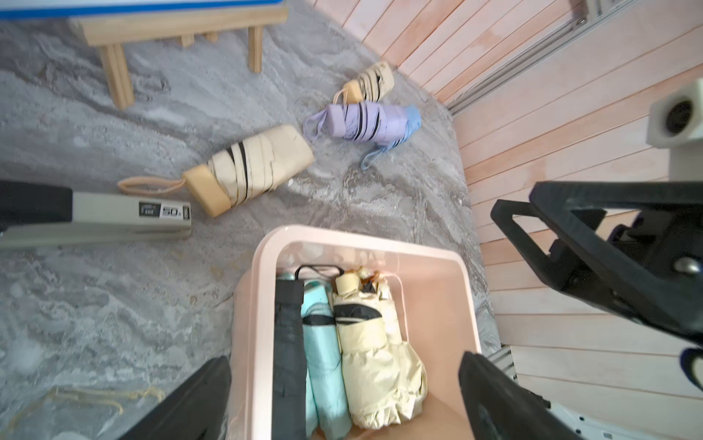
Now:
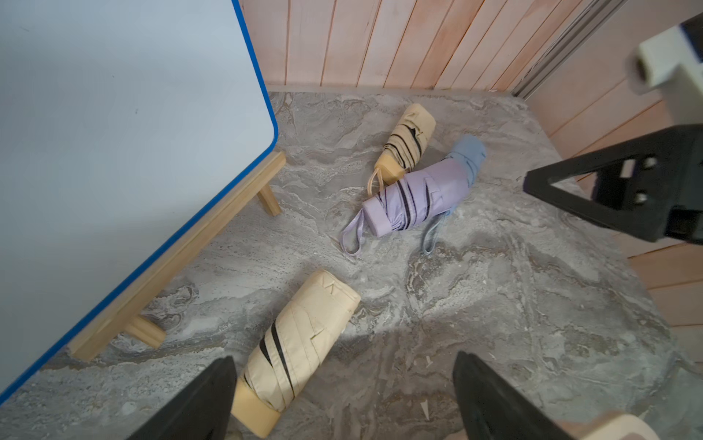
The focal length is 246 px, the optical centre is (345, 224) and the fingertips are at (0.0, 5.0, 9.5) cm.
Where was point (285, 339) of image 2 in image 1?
[250, 151]
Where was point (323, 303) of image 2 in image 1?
[286, 143]
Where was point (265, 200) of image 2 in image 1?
[254, 51]
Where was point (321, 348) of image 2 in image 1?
[276, 175]
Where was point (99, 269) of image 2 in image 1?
out of view
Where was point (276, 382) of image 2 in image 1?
[235, 177]
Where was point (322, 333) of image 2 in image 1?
[280, 163]
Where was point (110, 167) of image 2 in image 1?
out of view
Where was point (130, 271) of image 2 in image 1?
out of view
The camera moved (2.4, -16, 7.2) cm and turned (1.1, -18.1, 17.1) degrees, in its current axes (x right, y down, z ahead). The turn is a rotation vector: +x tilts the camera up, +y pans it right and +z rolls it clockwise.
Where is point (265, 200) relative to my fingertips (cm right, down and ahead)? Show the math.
Same point in image 1: (254, 51)
Lens distortion: small, but non-square pixels can throw off triangulation
Depth ~ 30.0 cm
Right of the camera = (x - centre x) * depth / focal length = (265 - 345) * 30.0 / 246 = -9.8 cm
Down from the camera = (y - centre y) * depth / focal length = (200 - 224) * 30.0 / 246 = -2.9 cm
Offset = (right, down, depth) - fingertips = (-9.8, -2.9, 30.0) - (0.0, 5.0, 9.5) = (-9.8, -7.9, 20.5) cm
Is that point where the fingertips would close? no
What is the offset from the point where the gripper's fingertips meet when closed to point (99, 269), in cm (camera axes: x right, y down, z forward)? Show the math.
Same point in image 1: out of view, so can't triangulate
Depth ~ 16.9 cm
Right of the camera ~ -16.9 cm
Down from the camera ~ 2.8 cm
Offset = (right, down, depth) - fingertips = (-16.9, 2.8, 16.9) - (0.0, 5.0, 9.5) = (-16.9, -2.2, 7.4) cm
Is that point where the fingertips would close? no
